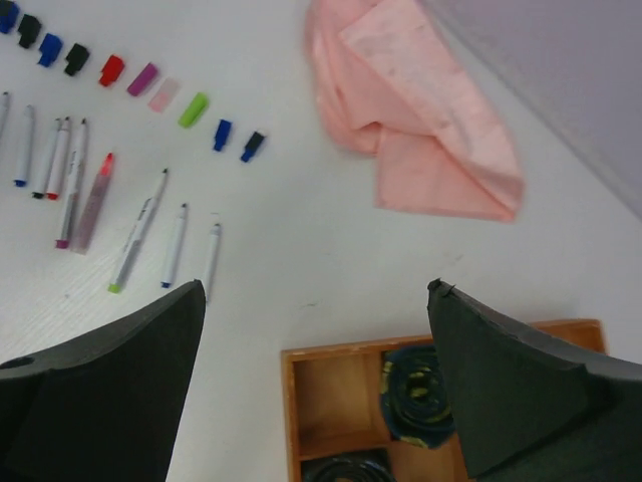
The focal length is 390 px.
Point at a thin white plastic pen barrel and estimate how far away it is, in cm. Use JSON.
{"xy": [50, 150], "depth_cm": 38.3}
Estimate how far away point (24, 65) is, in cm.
39.8
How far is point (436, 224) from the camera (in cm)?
45.8
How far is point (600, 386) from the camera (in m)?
0.059
